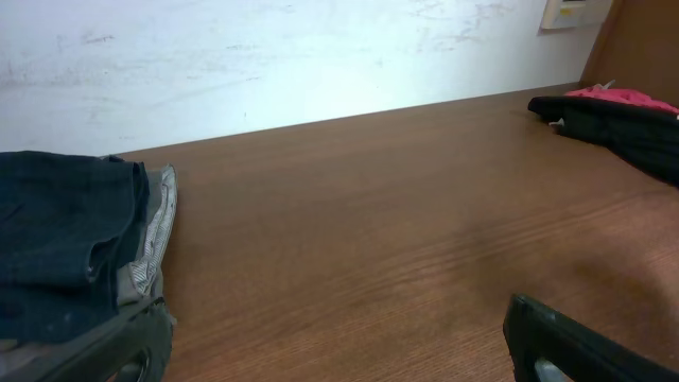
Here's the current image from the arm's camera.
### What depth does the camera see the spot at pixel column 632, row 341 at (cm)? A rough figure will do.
28 centimetres

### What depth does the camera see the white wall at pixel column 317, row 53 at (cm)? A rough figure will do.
60 centimetres

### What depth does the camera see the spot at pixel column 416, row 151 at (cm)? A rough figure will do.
57 centimetres

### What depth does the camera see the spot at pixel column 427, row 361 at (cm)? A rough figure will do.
27 centimetres

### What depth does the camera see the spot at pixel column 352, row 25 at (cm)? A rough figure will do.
60 centimetres

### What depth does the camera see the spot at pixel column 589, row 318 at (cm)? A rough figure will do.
30 centimetres

